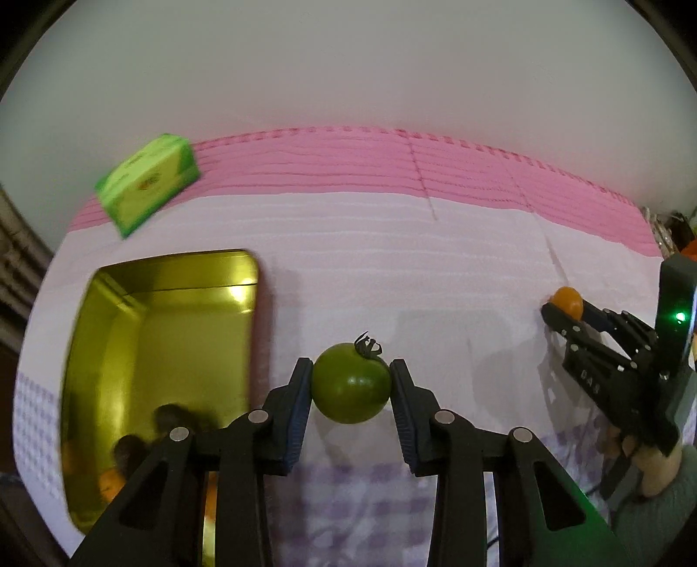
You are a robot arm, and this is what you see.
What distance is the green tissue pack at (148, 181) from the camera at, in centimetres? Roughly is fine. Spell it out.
Twenty-two centimetres

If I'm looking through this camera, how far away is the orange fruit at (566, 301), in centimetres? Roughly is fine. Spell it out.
Eighteen centimetres

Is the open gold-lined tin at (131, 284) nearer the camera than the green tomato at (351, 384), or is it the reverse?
The green tomato

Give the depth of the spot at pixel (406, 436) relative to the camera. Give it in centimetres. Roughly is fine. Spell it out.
Eight centimetres

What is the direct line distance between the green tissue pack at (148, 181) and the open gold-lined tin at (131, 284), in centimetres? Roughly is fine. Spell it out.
Thirteen centimetres

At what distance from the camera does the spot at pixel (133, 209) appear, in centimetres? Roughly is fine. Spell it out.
Twenty-three centimetres

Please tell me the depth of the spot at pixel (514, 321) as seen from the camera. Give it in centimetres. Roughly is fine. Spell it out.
Twenty centimetres

